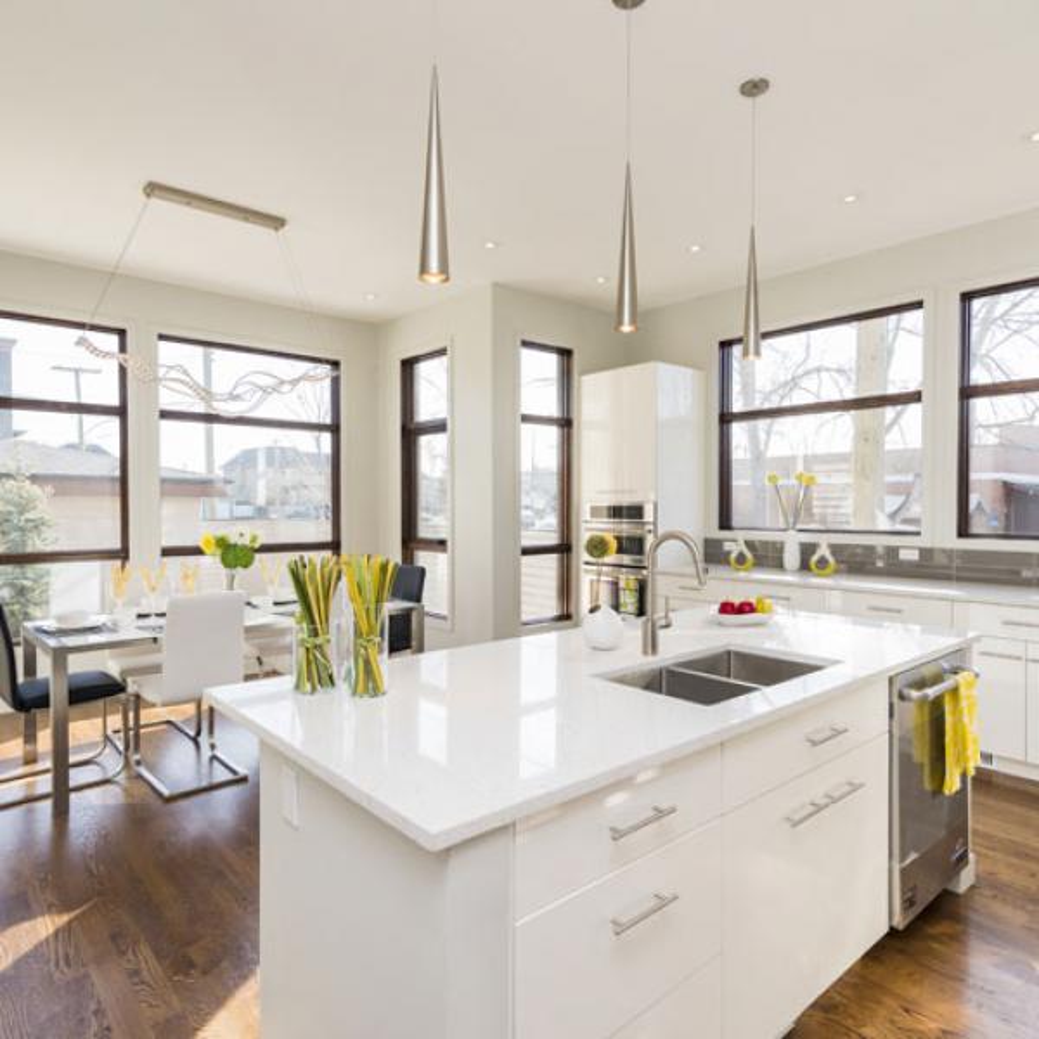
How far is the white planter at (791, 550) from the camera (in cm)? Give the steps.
Endpoints: (791, 528), (791, 572)
Physical span ≈ 29.1 cm
Apparent span = 572 - 528 = 44 px
Focal length ≈ 710 px
Depth = focal length · physical span / apparent span = 710 · 29.1 / 44 = 469.6 cm
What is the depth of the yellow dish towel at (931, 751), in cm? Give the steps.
Endpoints: (934, 698), (934, 794)
Physical span ≈ 29.6 cm
Apparent span = 794 - 698 = 96 px
Depth = focal length · physical span / apparent span = 710 · 29.6 / 96 = 218.9 cm
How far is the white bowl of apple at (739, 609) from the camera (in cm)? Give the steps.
Endpoints: (712, 614), (774, 610)
Physical span ≈ 23.2 cm
Apparent span = √((774 - 712)² + (614 - 610)²) = 62 px
Depth = focal length · physical span / apparent span = 710 · 23.2 / 62 = 265.7 cm
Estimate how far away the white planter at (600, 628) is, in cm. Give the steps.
Endpoints: (603, 606), (603, 651)
Physical span ≈ 14.0 cm
Apparent span = 651 - 606 = 45 px
Depth = focal length · physical span / apparent span = 710 · 14.0 / 45 = 220.9 cm
